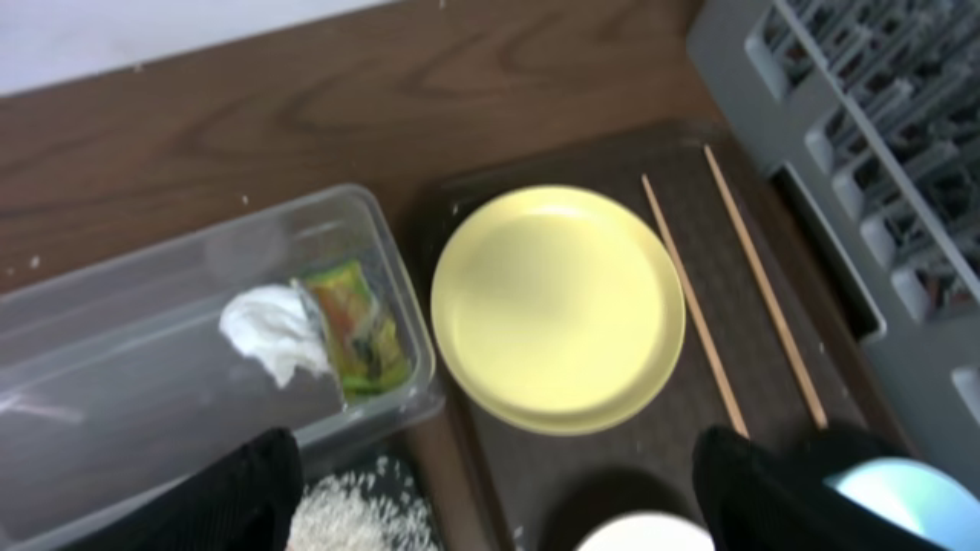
What forward distance along the tool axis separates the fingertips from the white tissue? About 21.1 centimeters
My fingers vs the white tissue: how far apart, left to right? Left: 15.1 centimeters
